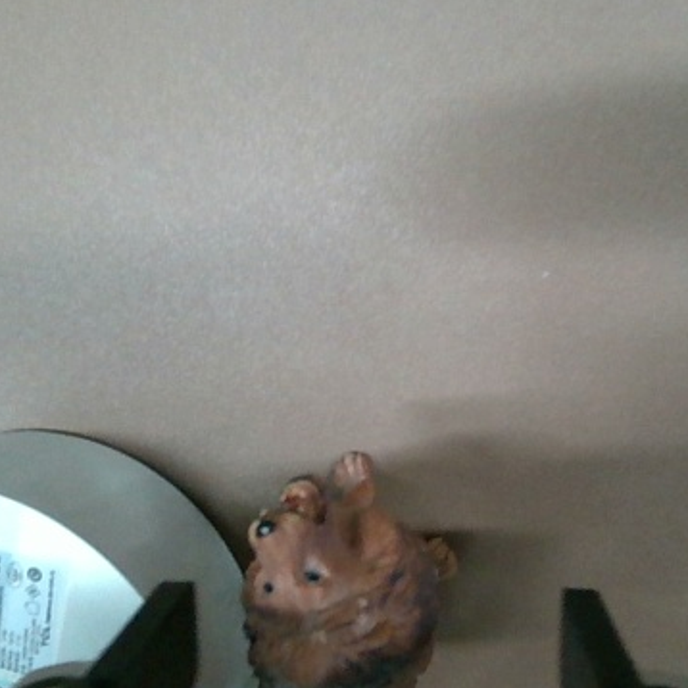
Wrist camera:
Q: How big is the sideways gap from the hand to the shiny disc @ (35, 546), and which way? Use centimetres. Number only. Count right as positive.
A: -8.0
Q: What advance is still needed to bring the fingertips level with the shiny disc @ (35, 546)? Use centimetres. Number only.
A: 0.8
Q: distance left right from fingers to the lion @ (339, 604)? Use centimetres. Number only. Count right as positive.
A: -0.3
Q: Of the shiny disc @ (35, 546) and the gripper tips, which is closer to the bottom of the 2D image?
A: the gripper tips
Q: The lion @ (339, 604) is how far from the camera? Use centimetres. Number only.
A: 11.7
